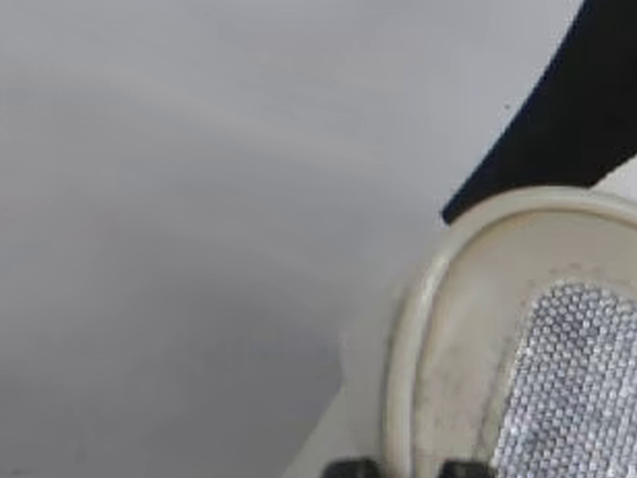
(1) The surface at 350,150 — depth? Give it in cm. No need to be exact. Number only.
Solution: 32
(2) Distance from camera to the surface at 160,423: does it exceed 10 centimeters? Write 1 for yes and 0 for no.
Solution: 1
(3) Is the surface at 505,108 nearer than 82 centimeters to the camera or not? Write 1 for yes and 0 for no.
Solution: 1
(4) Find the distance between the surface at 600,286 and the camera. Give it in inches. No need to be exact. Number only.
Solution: 6
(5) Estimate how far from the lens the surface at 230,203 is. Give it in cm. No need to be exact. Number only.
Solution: 30
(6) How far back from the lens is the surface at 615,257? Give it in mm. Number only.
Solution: 159
